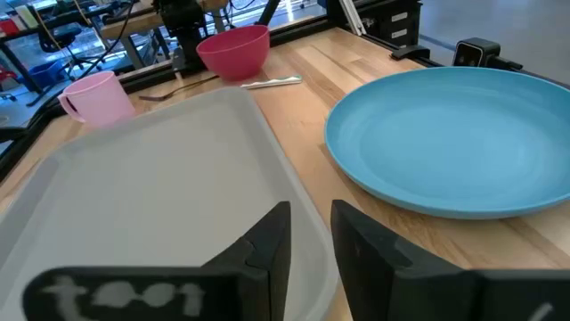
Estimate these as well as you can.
From the lens, the spot at column 371, row 68 is about 51.2cm away.
The range from the camera to the spot at column 191, row 66 is 68.2cm.
The spot at column 80, row 114 appears at a camera distance of 51.4cm.
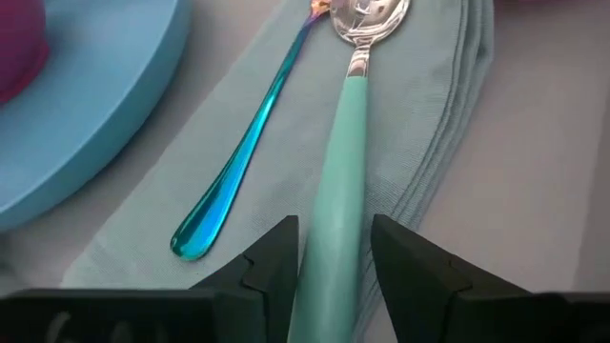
From the lens, the spot at column 6, row 126 is about 20.7cm away.
The range from the camera to the spot at column 545, row 35 is 12.6cm.
The spot at column 381, row 109 appears at a camera distance of 13.3cm.
